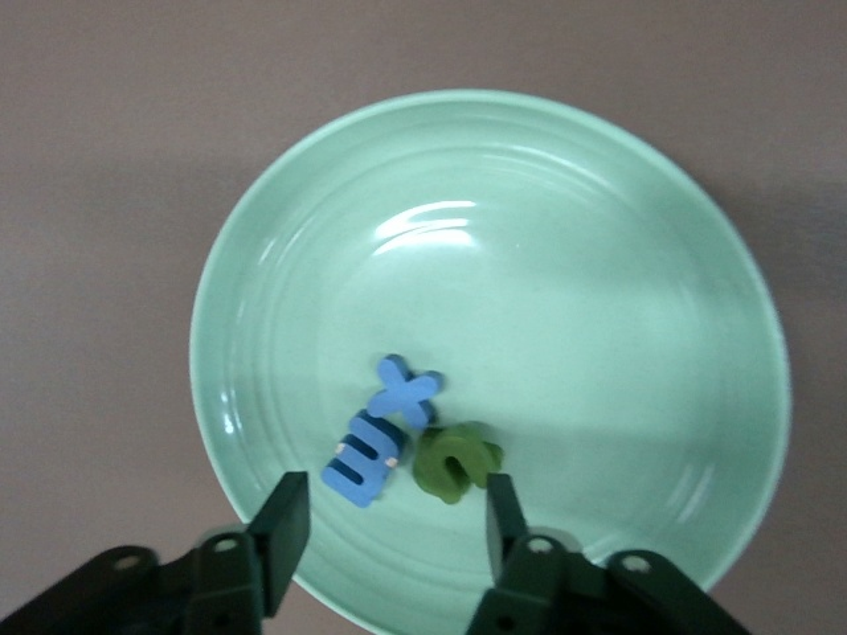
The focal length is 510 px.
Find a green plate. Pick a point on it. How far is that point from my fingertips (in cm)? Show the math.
Where the fingertips would meet: pixel (395, 517), depth ≈ 16.4 cm
Green plate: pixel (498, 238), depth ≈ 17.5 cm
Forward = object depth - fingertip depth = 17.5 - 16.4 = 1.1 cm
Right of the fingertips ≈ 3.4 cm
Down from the fingertips ≈ -9.1 cm
Distance = √(forward² + right² + down²) = √(1.1² + 3.4² + (-9.1)²) = 9.8 cm
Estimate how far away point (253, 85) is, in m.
0.191
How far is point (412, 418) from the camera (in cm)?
19.3
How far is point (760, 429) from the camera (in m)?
0.151
